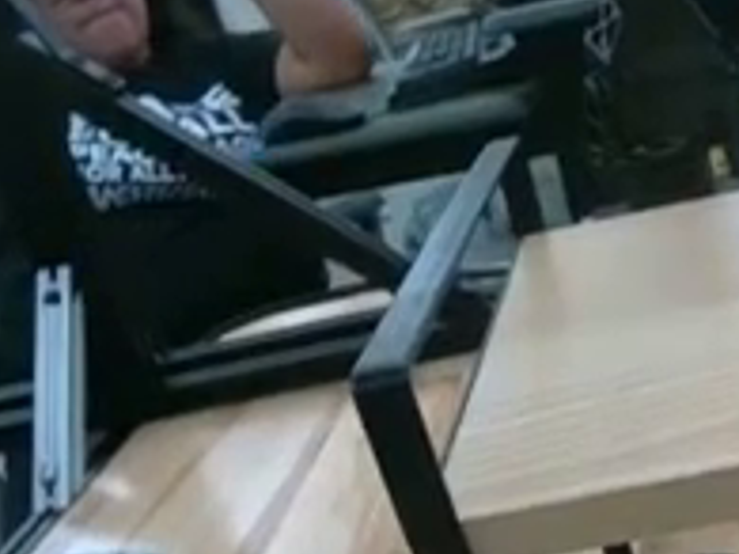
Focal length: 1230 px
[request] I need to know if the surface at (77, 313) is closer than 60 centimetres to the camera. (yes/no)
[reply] no
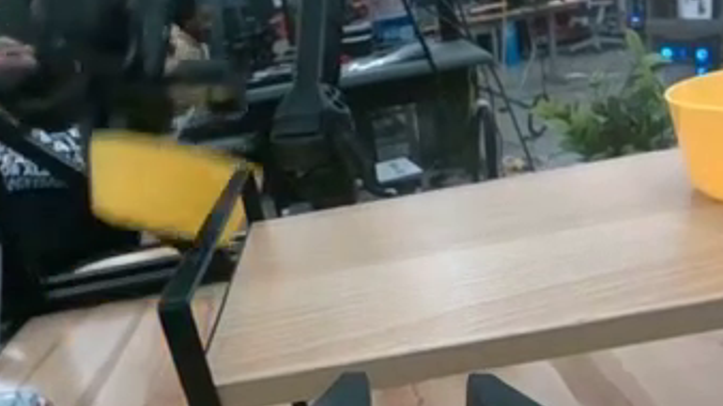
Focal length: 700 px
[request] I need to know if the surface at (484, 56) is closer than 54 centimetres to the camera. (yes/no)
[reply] no
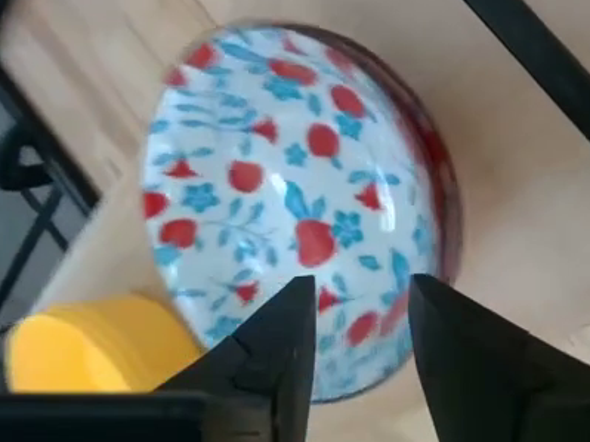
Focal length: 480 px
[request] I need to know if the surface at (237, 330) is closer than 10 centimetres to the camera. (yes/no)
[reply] yes
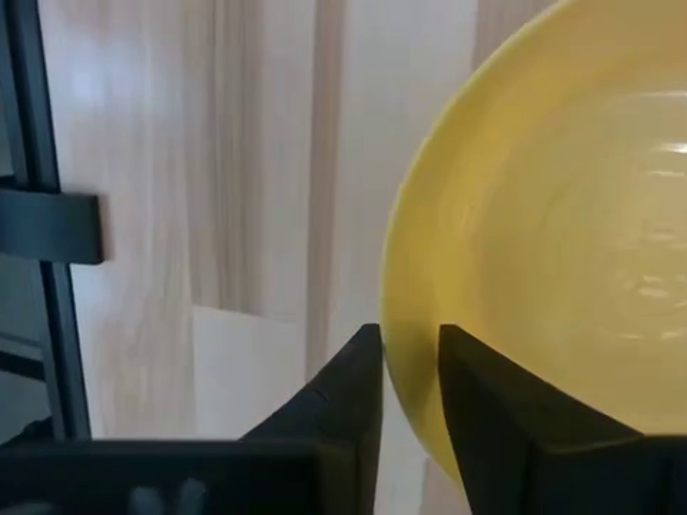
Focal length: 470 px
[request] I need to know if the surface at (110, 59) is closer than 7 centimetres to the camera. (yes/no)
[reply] no
